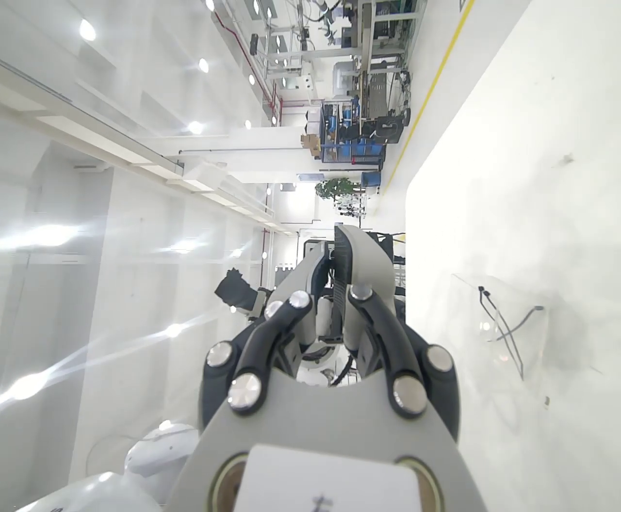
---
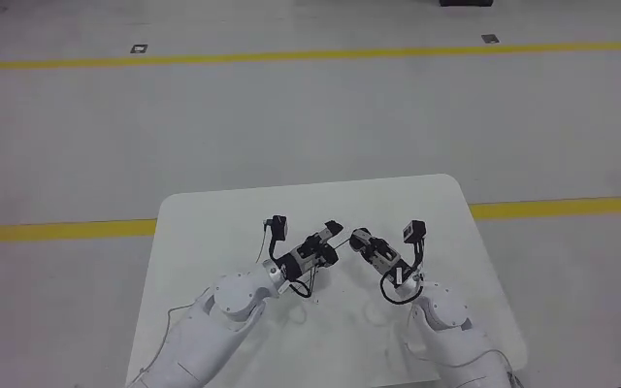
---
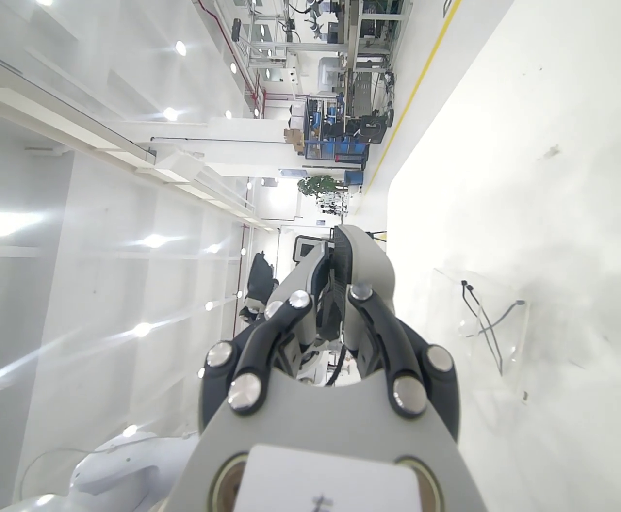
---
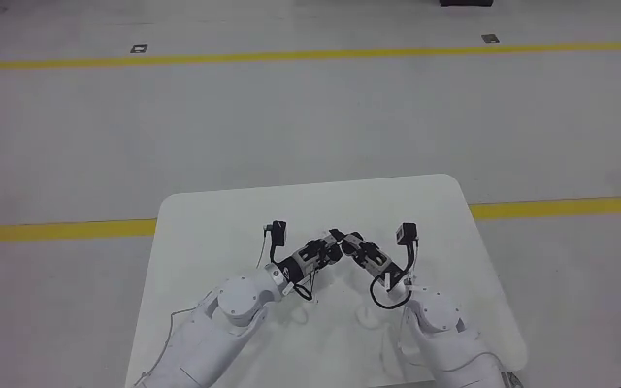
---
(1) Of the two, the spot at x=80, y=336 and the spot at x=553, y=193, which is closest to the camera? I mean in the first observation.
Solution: The spot at x=553, y=193, it seems.
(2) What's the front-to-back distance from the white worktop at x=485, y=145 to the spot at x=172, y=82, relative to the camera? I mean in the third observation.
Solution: The gap is 4.42 m.
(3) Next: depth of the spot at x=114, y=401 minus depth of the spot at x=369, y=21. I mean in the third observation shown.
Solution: My estimate is 1.00 m.
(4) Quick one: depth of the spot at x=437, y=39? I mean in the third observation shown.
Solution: I'd say 1.88 m.
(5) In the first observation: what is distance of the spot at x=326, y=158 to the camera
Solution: The depth is 5.17 m.
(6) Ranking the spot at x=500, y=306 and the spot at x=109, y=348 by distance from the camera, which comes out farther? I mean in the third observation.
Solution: Farther: the spot at x=109, y=348
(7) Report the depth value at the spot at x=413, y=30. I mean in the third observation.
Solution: It's about 2.49 m away.
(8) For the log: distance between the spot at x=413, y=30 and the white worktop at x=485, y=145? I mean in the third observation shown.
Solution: About 3.31 m, straight-line.
